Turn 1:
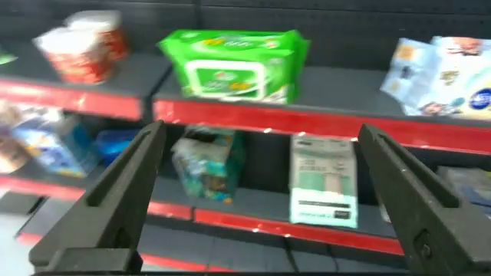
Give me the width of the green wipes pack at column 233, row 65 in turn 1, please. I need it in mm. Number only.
107
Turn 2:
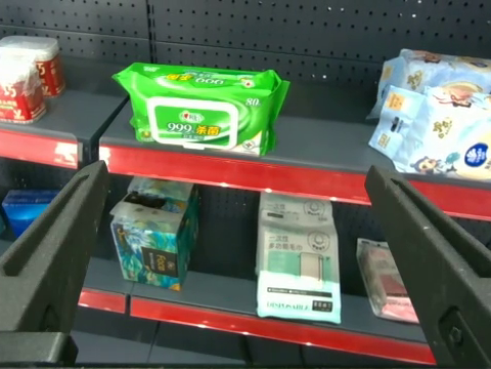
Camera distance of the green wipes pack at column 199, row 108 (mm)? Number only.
411
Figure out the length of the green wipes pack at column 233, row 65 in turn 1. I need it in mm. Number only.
193
